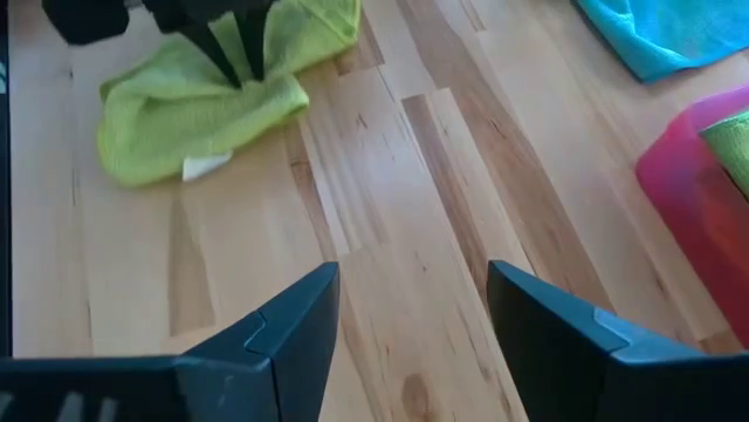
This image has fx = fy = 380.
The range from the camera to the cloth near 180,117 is 0.309 metres.
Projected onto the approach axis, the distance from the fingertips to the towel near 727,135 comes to 0.140 metres.
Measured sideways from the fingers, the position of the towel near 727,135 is 0.206 metres right.
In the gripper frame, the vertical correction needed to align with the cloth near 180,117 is 0.019 metres up.
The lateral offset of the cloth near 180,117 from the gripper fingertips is 0.172 metres left.
